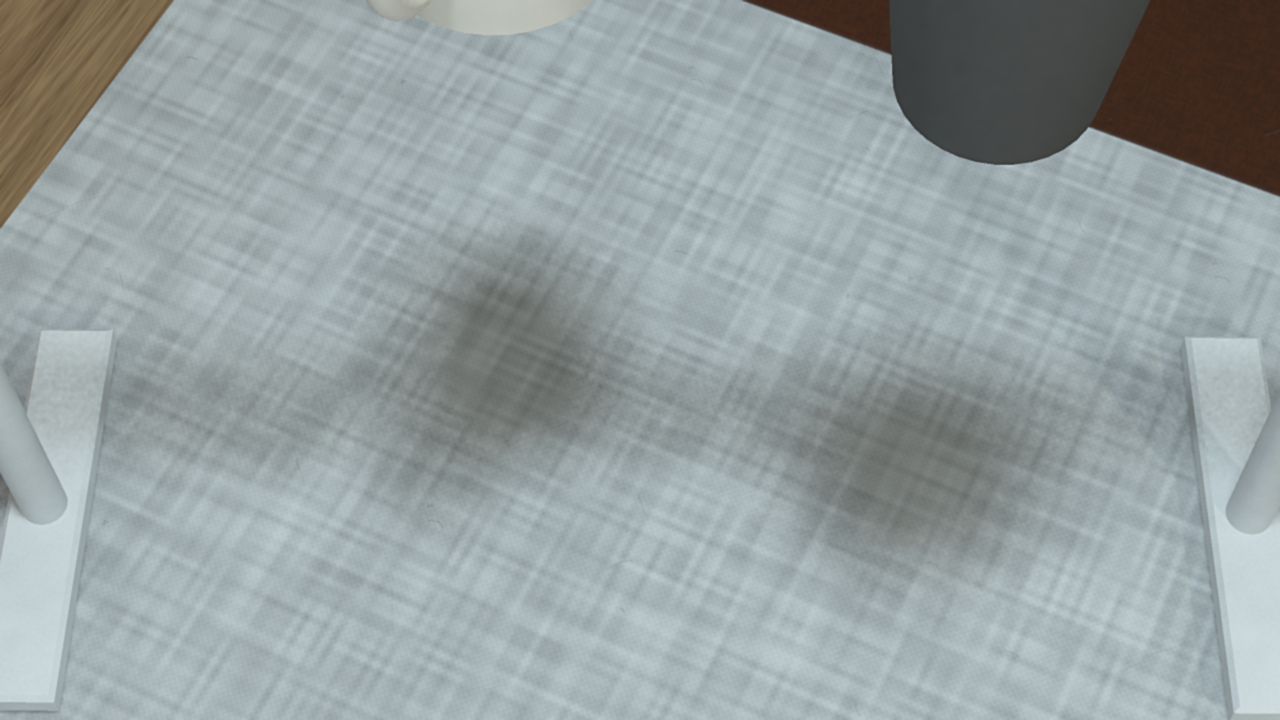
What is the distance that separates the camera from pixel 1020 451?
87.9 cm

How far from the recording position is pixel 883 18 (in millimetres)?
1979

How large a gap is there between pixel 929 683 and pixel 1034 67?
13.56 inches

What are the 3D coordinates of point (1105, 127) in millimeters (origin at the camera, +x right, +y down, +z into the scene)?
(397, -198, 1916)

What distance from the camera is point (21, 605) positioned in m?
0.836

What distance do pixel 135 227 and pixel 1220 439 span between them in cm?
44.9

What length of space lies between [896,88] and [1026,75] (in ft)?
0.174

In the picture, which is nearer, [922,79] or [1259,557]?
[922,79]

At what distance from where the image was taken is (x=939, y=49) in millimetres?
550

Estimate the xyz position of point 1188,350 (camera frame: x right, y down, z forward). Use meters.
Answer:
(0.218, -0.004, 0.890)

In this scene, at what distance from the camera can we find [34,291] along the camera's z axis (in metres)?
0.922

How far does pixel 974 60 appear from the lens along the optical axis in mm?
545

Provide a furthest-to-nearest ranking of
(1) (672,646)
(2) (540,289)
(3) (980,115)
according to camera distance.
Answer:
(2) (540,289) > (1) (672,646) > (3) (980,115)

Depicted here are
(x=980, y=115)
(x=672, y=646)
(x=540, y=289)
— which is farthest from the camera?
(x=540, y=289)

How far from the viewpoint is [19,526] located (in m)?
0.853

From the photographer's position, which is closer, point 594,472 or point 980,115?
point 980,115

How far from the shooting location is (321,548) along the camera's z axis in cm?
86.1

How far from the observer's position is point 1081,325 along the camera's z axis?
0.909 m

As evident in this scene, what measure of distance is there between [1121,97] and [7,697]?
1.334 metres

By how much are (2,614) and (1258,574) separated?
468mm

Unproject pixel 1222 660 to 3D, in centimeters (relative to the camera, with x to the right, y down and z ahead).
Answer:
(21.5, 11.1, 82.9)

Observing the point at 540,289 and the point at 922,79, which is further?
the point at 540,289

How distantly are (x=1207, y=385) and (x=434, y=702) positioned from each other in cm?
32.5
